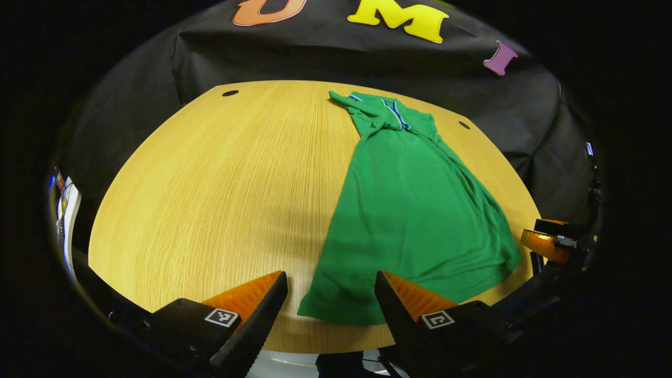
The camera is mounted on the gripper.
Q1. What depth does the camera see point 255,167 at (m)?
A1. Depth: 0.194 m.

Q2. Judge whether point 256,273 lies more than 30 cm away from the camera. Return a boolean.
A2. False

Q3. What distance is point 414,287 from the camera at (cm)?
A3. Maybe 9.0 cm.

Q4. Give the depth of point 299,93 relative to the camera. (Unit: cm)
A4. I'd say 36.4 cm.

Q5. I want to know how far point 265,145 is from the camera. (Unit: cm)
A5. That's 22.1 cm.

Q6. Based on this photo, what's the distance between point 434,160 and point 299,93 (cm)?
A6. It's about 36.9 cm.

